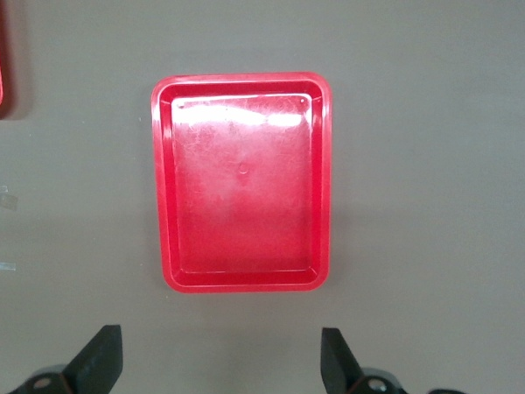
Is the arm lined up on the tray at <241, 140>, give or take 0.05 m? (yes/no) no
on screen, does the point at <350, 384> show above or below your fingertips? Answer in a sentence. The point at <350, 384> appears below the fingertips in the photo.
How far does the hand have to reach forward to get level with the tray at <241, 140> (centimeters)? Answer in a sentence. Looking down the gripper's axis, the fingertips are behind the tray at <241, 140> by 38.3 cm.
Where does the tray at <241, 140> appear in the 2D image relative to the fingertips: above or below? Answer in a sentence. In the 2D image, the tray at <241, 140> is above the fingertips.
